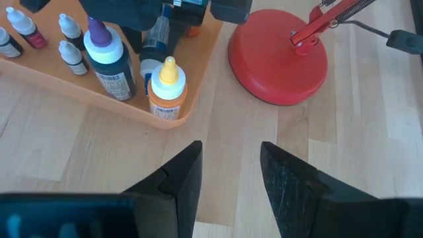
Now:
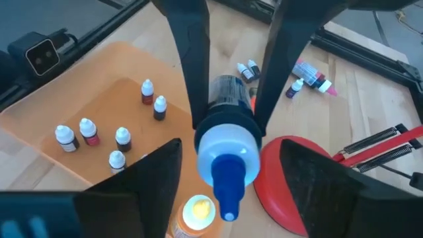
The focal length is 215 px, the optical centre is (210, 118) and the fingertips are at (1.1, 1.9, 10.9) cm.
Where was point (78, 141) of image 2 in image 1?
[17, 41]
